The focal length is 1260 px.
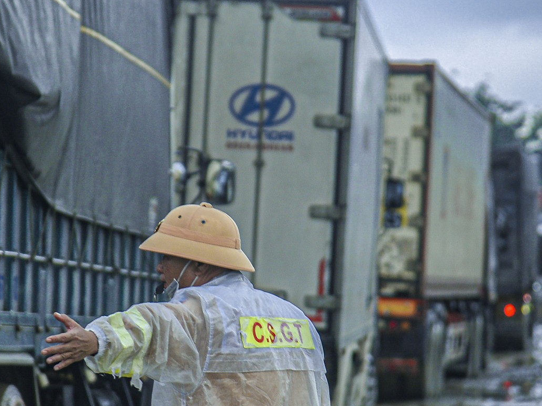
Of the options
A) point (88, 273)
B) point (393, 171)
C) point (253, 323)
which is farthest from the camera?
point (393, 171)

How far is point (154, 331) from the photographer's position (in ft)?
10.8

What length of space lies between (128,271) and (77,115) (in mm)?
1796

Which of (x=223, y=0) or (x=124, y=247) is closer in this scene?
(x=124, y=247)

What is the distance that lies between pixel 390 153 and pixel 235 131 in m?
6.08

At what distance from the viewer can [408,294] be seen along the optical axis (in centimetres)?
1666

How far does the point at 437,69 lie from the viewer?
1655 cm

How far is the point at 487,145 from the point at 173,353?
19826 mm

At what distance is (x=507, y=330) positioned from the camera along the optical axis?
2829 centimetres

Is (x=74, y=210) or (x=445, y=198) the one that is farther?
(x=445, y=198)

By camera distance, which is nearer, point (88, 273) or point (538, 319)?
point (88, 273)

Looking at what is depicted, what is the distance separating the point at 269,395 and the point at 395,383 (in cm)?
1436

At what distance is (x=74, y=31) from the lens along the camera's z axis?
6.30 meters

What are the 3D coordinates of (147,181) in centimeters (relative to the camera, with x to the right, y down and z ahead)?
(-79, -14, 814)

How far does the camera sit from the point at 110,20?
7.11 meters

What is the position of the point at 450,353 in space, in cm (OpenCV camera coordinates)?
(276, 231, 1952)

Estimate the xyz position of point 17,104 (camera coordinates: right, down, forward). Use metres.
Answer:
(-1.15, -0.44, 5.69)

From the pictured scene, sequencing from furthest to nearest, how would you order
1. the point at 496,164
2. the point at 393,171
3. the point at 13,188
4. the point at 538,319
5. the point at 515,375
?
1. the point at 538,319
2. the point at 496,164
3. the point at 515,375
4. the point at 393,171
5. the point at 13,188

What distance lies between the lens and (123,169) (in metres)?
7.52

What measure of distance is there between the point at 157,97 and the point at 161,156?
0.41 m

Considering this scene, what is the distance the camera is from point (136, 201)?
26.0 feet

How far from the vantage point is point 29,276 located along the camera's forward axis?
6.21m

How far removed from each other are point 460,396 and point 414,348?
84.6 inches
